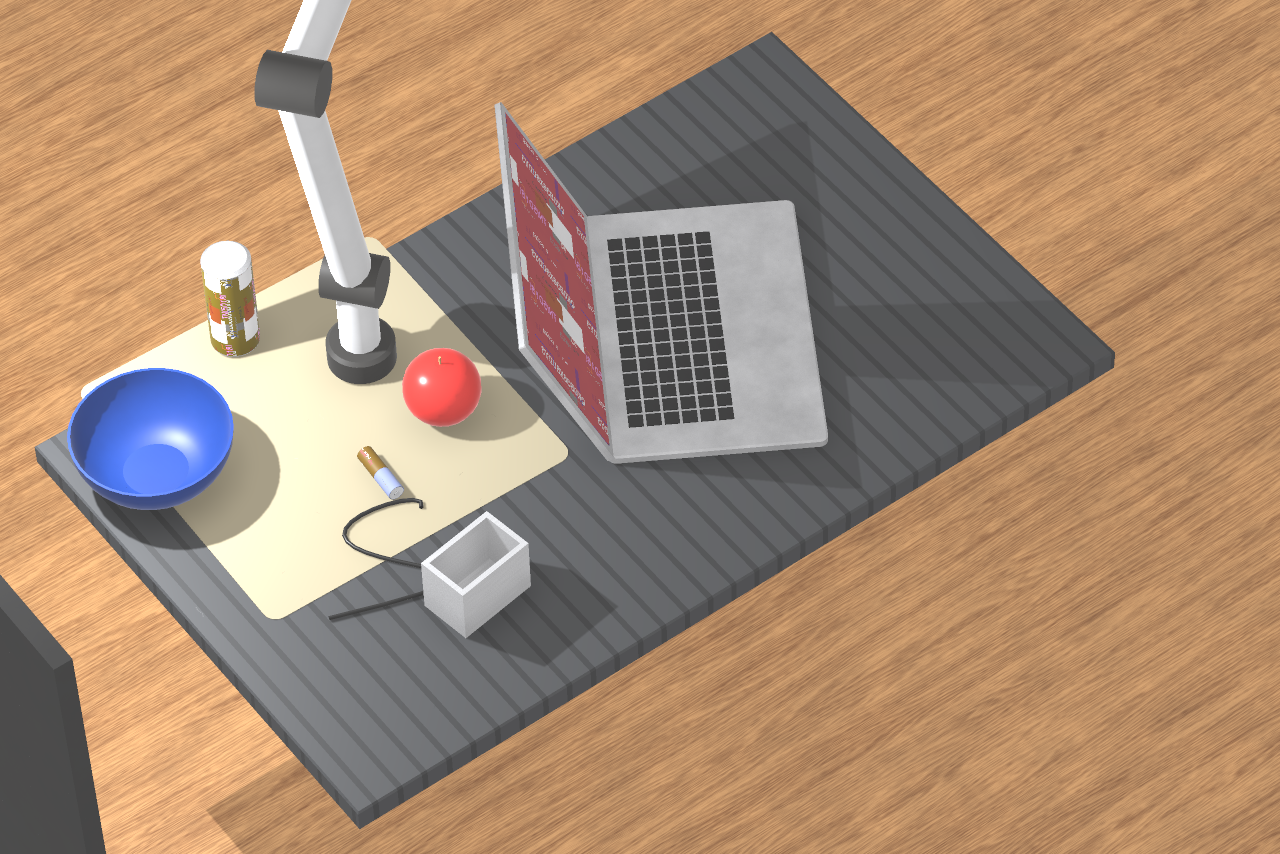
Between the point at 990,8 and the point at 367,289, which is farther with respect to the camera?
the point at 990,8

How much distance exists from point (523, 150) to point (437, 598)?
20.46 inches

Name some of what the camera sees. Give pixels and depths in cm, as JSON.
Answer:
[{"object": "bin", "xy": [476, 574], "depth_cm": 533.8}, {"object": "battery", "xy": [380, 472], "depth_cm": 540.5}]

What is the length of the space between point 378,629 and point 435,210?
132.4 cm

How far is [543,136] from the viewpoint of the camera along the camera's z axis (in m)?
6.611

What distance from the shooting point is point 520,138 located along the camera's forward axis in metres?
5.504

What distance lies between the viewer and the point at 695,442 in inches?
213.83

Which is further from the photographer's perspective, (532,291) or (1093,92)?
(1093,92)

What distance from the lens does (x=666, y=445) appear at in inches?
213.76

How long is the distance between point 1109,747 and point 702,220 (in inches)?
33.03

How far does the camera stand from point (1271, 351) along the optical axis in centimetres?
636.1

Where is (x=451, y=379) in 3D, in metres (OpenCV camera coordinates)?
(-0.196, -0.049, 5.413)

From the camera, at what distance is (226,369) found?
18.116 ft

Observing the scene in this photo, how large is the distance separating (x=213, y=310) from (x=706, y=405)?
528 millimetres

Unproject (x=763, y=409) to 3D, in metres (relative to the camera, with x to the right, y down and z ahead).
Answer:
(0.129, -0.018, 5.458)

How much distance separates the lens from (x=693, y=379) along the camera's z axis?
17.997ft

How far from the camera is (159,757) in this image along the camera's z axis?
6.007 meters
